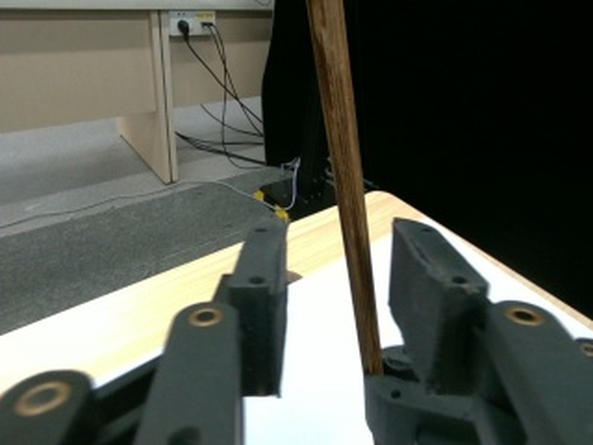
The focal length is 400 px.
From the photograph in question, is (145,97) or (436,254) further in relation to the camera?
(145,97)

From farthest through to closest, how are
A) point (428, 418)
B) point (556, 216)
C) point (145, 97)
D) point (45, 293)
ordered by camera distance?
point (145, 97), point (45, 293), point (556, 216), point (428, 418)

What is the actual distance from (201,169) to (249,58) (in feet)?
1.801

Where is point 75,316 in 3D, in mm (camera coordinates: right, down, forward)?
(-198, 84, 362)

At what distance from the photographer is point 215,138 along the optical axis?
2.148m

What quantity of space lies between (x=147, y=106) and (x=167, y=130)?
0.126 meters

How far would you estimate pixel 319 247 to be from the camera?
0.476 metres

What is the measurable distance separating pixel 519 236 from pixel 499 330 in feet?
3.975

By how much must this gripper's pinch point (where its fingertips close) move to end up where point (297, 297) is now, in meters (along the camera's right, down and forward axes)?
(-0.011, 0.064, 0.270)

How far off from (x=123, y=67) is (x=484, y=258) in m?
1.362

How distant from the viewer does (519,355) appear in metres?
0.060

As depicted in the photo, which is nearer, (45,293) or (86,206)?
(45,293)

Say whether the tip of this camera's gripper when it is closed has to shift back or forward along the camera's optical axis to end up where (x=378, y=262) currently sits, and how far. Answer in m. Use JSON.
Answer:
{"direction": "forward", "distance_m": 0.324}

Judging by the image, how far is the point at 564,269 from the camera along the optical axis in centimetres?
105.0

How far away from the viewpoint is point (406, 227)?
0.106 m

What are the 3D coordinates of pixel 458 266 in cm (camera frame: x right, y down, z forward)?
(3.3, 0.9, 8.2)

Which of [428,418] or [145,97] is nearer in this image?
[428,418]

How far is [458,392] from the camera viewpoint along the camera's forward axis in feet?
0.284

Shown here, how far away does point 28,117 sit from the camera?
1295 millimetres

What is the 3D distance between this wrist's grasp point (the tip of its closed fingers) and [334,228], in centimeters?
39.9

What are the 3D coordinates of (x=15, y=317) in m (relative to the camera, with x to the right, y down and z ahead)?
(-0.781, 0.266, 1.129)

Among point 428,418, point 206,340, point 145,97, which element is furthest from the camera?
point 145,97

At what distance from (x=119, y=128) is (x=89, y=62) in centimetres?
78.6

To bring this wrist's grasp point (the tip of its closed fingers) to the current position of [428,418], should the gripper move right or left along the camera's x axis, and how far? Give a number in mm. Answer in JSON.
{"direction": "right", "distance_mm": 25}

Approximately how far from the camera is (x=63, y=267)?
129.9 centimetres

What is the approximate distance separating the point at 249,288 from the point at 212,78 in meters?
1.649

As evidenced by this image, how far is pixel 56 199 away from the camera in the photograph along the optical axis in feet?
5.226
